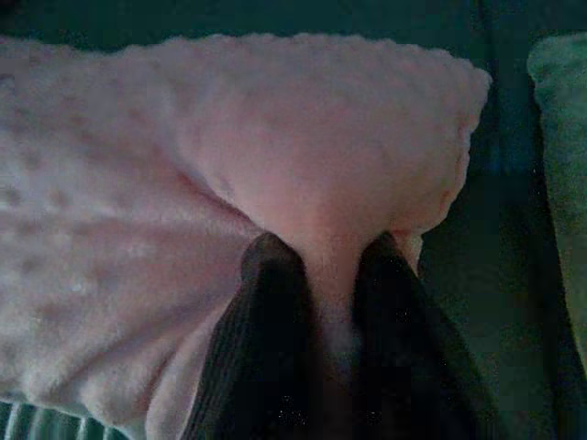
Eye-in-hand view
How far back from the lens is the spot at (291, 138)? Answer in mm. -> approximately 84 millimeters
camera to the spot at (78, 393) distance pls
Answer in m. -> approximately 0.096 meters
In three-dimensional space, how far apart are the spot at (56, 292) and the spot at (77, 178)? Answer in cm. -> approximately 3.5 centimeters
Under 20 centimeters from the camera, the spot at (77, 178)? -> yes
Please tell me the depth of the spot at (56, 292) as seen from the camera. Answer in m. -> approximately 0.100 meters
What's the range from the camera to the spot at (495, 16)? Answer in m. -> approximately 0.278 meters
